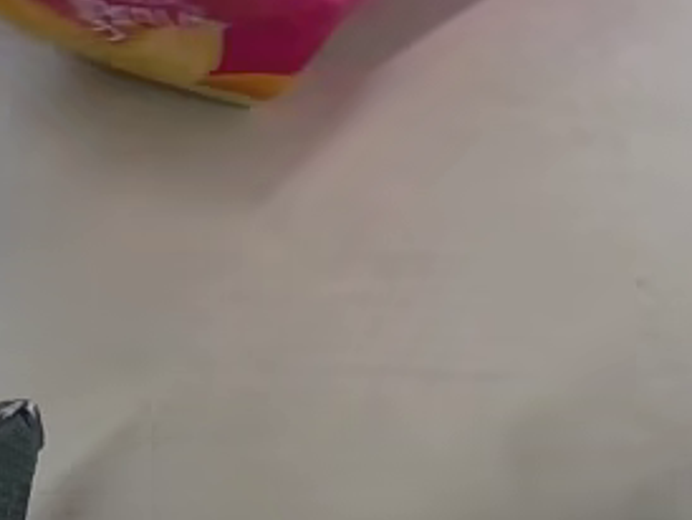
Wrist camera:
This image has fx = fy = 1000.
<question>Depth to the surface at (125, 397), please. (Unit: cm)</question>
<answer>approx. 12.0cm</answer>
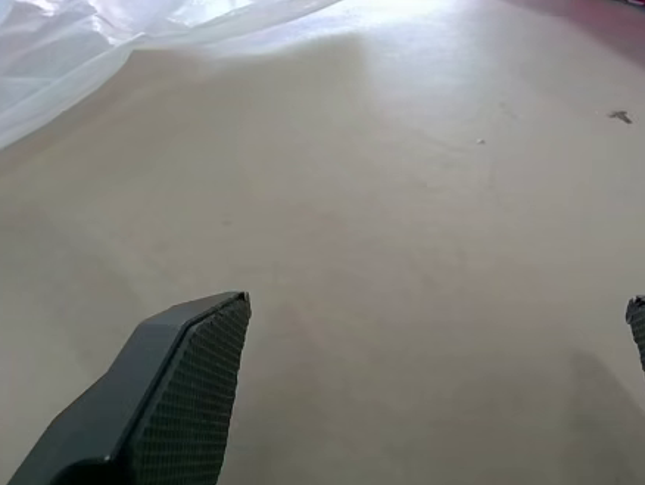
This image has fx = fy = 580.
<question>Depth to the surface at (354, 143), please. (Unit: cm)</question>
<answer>approx. 17.7cm</answer>
